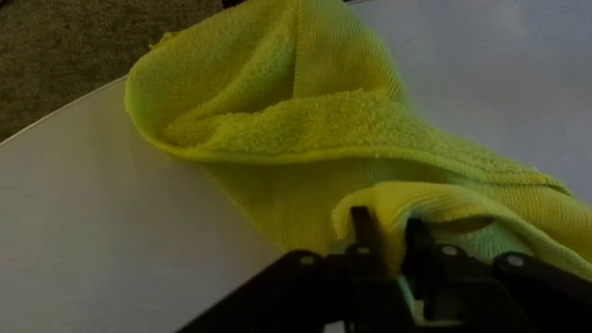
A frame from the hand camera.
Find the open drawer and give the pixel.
not found
What's the distance from my viewpoint to the point at (502, 181)? In cm, please.
18.8
